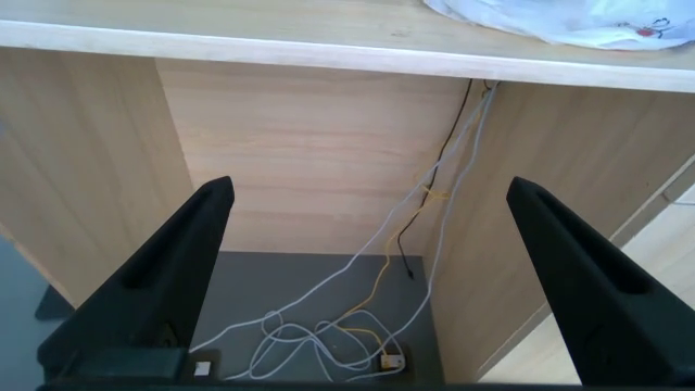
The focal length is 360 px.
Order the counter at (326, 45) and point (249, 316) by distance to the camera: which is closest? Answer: the counter at (326, 45)
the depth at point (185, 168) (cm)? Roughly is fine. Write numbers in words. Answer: ninety-one centimetres
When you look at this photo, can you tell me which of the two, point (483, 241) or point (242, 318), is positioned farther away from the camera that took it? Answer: point (242, 318)
